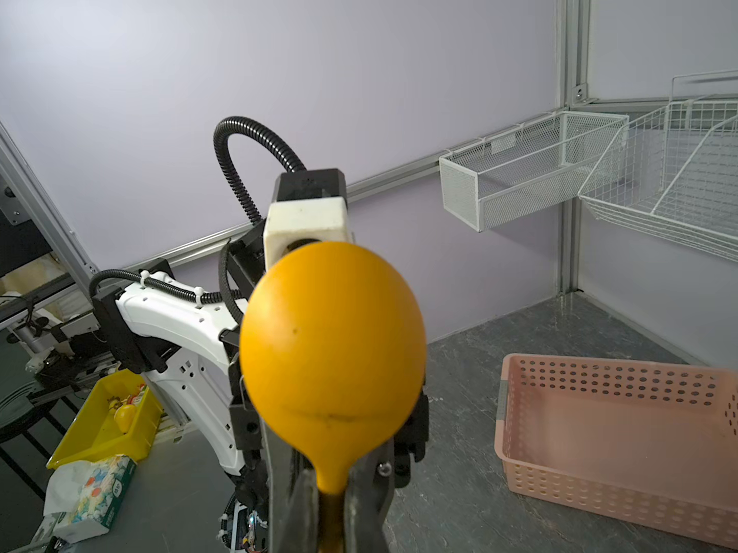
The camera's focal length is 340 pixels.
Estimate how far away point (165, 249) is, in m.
0.720
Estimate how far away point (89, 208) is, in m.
0.669
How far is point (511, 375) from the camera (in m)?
0.617
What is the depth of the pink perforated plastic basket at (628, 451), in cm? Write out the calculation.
True size ≈ 23.0 cm
Edges: (638, 523), (678, 364)
Apparent size = √((678 − 638)² + (523 − 364)²) = 164 px
Depth = focal length × true size ÷ apparent size = 340 × 23.0 ÷ 164 = 47.7 cm
